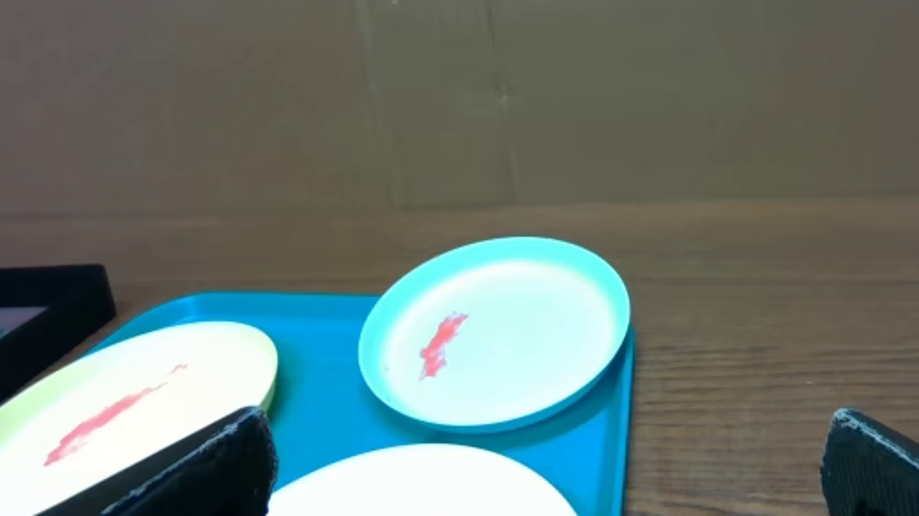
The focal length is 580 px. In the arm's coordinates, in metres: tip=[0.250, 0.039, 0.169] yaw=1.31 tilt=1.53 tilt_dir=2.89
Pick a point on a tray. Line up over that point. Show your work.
Tray: at (333, 423)
Spot straight below the gripper: below the picture
Error right in the picture ~ -0.154 m
Error up in the picture ~ 0.196 m
Picture right, in the arm's axes = (cos(yaw), sin(yaw)) = (cos(1.31), sin(1.31)) = (0.258, 0.966)
Picture up, in the arm's axes = (-sin(yaw), cos(yaw)) = (-0.966, 0.258)
Move = error right * picture right + error up * picture up = -0.154 * (0.258, 0.966) + 0.196 * (-0.966, 0.258) = (-0.229, -0.098) m
Target = tip + move = (0.250, 0.039) + (-0.229, -0.098) = (0.021, -0.059) m
Distance to move = sqrt((-0.229)**2 + (-0.098)**2) = 0.249 m
Lined up before the move (within 0.02 m)? 0.249 >= 0.02, so no
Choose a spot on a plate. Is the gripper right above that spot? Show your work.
Plate: at (493, 331)
Spot straight below the gripper: below the picture
Error right in the picture ~ -0.057 m
Error up in the picture ~ 0.264 m
Picture right, in the arm's axes = (cos(yaw), sin(yaw)) = (cos(1.31), sin(1.31)) = (0.258, 0.966)
Picture up, in the arm's axes = (-sin(yaw), cos(yaw)) = (-0.966, 0.258)
Move = error right * picture right + error up * picture up = -0.057 * (0.258, 0.966) + 0.264 * (-0.966, 0.258) = (-0.270, 0.013) m
Target = tip + move = (0.250, 0.039) + (-0.270, 0.013) = (-0.020, 0.052) m
Distance to move = sqrt((-0.270)**2 + 0.013**2) = 0.270 m
Lined up (within 0.02 m)? 0.270 >= 0.02, so no
